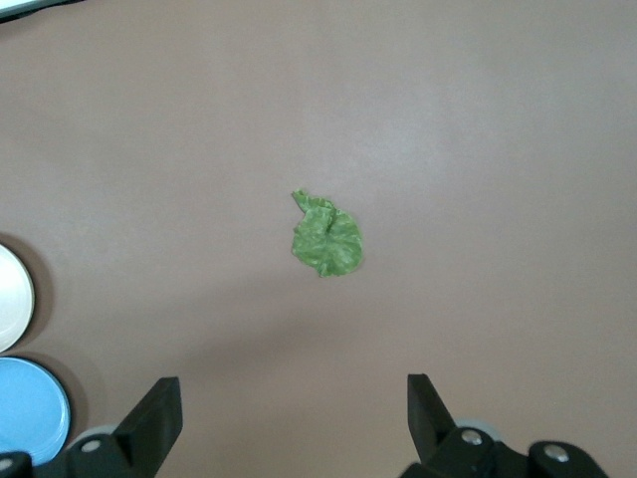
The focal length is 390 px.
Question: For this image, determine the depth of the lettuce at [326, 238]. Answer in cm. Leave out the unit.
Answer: 59.3

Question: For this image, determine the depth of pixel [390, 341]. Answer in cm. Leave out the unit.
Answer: 60.1

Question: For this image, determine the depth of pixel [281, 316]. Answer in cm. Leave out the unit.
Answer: 60.6

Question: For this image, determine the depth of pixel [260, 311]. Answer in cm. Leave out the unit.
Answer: 60.7

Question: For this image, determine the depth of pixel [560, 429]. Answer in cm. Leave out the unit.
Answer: 59.9

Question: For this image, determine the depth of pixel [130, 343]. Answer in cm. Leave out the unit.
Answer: 62.1

